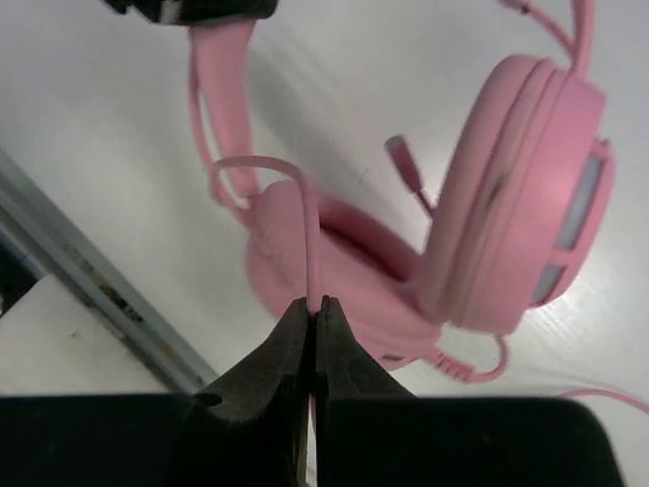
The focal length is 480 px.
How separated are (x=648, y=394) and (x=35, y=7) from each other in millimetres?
558

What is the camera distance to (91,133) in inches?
14.29

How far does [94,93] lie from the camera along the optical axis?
0.36m

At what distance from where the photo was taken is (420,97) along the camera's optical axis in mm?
365

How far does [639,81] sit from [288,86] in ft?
0.91

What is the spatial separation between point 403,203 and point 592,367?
19.4 centimetres

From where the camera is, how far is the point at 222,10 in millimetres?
204

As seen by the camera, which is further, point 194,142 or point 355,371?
point 194,142

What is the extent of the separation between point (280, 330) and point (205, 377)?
0.898ft

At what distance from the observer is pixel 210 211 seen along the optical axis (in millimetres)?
363

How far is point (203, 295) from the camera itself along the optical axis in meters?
0.36

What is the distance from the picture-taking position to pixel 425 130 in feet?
1.20

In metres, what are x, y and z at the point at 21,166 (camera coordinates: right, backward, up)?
(-0.230, -0.362, 0.058)

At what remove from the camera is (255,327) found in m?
0.36

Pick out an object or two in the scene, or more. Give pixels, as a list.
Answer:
- cable (310, 236)

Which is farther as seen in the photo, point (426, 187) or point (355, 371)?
point (426, 187)

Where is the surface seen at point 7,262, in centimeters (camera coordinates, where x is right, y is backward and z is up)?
(-23.5, -35.5, -1.4)

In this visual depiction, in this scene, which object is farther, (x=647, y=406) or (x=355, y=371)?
(x=647, y=406)
